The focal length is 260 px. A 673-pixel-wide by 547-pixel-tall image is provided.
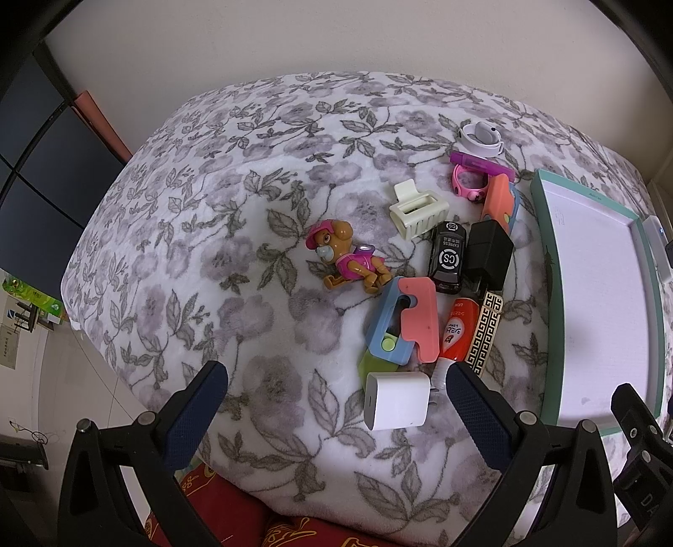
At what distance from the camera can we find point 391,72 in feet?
1.260

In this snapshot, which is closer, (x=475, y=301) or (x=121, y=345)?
(x=475, y=301)

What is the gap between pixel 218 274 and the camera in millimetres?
269

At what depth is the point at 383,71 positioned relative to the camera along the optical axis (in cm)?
38.9

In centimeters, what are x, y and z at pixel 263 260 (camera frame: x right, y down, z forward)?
(-7.6, -3.0, 26.4)

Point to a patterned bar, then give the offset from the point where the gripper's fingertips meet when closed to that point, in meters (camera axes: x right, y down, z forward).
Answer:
(486, 333), offset (0.125, 0.001, 0.055)

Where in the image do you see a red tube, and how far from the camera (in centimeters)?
(457, 333), 18.6 centimeters

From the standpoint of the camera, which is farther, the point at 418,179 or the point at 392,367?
the point at 418,179

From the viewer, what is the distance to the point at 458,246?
0.667ft

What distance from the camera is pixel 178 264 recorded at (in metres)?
0.287

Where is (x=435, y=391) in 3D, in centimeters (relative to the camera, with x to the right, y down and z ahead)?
(8.3, 8.5, 19.1)

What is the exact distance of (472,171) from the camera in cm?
26.1

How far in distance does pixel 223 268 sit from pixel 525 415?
28.9 cm

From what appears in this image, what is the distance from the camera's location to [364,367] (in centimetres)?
20.1

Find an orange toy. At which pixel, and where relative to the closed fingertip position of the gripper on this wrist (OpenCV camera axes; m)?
[499,202], offset (0.161, -0.120, 0.076)

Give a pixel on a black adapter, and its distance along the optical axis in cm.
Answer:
[488, 253], 18.1 cm

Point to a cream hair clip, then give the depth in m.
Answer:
(417, 213), 0.219 m

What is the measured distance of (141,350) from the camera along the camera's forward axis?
0.253 meters

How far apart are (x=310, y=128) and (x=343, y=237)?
9.54 inches

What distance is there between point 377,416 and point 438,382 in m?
0.056

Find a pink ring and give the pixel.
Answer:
[469, 185]

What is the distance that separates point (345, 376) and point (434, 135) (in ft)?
1.068
